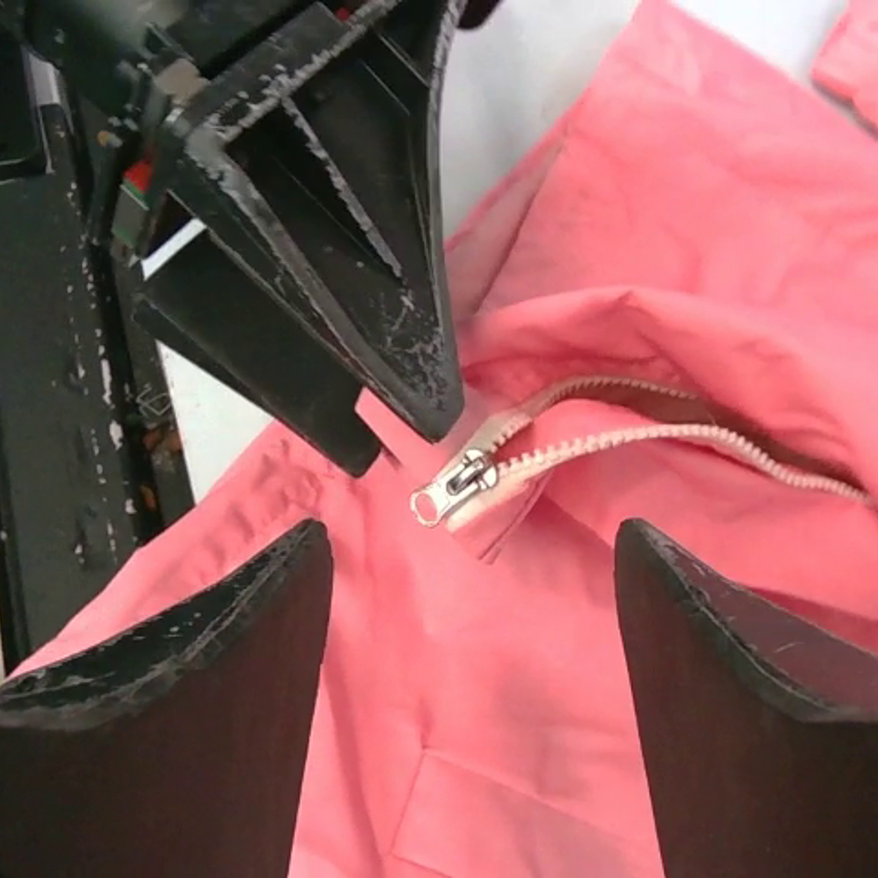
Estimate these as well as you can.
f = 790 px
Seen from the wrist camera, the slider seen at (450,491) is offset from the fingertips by 5 mm to the left.
